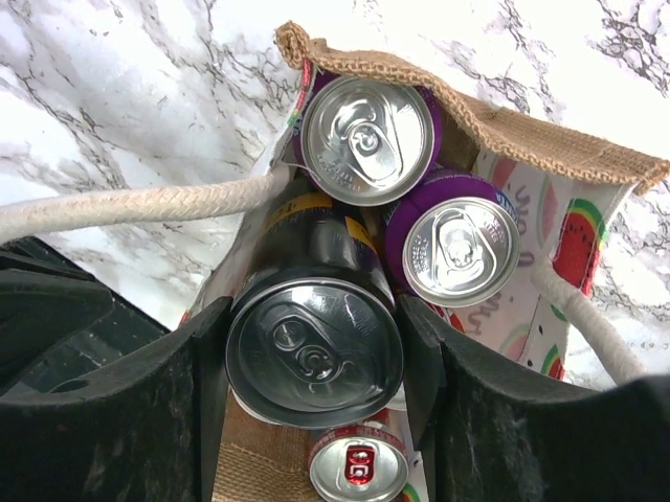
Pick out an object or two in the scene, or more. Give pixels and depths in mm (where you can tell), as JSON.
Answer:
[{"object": "red can", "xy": [358, 469]}, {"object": "black can", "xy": [315, 350], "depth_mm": 115}, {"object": "bag", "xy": [544, 137], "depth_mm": 187}]

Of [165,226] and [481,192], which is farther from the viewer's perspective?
[165,226]

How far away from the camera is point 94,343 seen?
34.1 cm

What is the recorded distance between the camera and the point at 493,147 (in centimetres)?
12.9

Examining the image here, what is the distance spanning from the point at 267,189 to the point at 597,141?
129 mm

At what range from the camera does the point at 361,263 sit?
0.444 ft

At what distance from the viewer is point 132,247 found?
309 millimetres

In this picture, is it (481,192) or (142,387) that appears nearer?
(142,387)

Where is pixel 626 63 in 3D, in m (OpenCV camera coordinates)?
(0.186, -0.122, 0.261)

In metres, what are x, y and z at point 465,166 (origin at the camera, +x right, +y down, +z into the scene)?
(0.086, -0.058, 0.275)

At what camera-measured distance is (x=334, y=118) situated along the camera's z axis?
0.541 ft

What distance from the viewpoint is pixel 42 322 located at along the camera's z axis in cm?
14.9

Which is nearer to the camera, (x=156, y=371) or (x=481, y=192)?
(x=156, y=371)

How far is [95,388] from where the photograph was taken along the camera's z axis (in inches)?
2.65

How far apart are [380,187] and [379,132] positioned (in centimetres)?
2.3

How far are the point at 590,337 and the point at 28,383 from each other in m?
0.422

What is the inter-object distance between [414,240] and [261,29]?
0.170 meters

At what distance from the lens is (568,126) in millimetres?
276
